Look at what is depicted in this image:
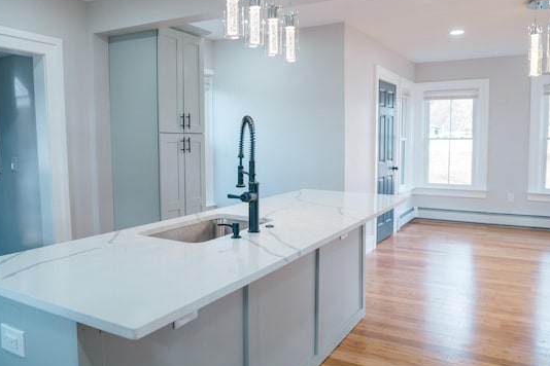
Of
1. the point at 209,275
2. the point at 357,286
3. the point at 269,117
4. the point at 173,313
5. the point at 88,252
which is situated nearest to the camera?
the point at 173,313

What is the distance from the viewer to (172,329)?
4.90ft

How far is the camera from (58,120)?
3326mm

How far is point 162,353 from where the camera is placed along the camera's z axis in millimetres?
1466

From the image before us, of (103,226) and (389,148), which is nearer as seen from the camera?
(103,226)

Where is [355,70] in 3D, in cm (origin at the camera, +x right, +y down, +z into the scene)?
(88, -124, 462)

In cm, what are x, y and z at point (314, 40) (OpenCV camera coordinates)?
(42, -153, 449)

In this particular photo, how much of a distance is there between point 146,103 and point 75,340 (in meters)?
2.64

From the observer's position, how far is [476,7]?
3862mm

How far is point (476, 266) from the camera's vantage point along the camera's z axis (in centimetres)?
462

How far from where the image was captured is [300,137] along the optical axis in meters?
4.63

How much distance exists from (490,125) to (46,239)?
20.5ft

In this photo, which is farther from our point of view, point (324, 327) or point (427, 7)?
point (427, 7)

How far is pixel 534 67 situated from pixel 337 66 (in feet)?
5.86

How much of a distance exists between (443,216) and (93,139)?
18.5 feet

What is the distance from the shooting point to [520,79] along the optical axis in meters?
6.35

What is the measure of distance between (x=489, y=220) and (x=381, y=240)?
219cm

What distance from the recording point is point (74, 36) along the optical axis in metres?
3.47

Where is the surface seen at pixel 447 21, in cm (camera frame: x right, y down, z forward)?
(176, -166, 431)

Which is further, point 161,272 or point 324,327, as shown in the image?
point 324,327

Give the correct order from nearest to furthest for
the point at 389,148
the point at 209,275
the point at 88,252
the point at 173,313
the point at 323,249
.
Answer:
the point at 173,313
the point at 209,275
the point at 88,252
the point at 323,249
the point at 389,148

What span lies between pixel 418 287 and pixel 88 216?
10.0 ft

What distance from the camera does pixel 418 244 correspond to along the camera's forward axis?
18.4ft
